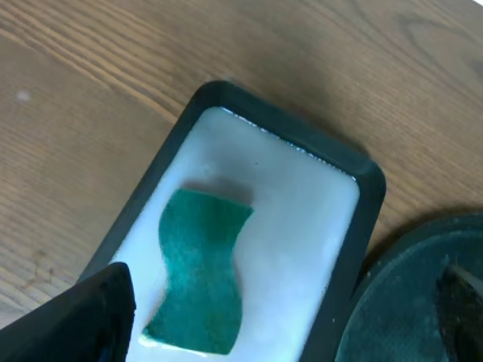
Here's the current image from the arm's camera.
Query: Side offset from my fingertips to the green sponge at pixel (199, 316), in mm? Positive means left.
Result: 62
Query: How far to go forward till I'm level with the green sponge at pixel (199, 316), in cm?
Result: 12.9
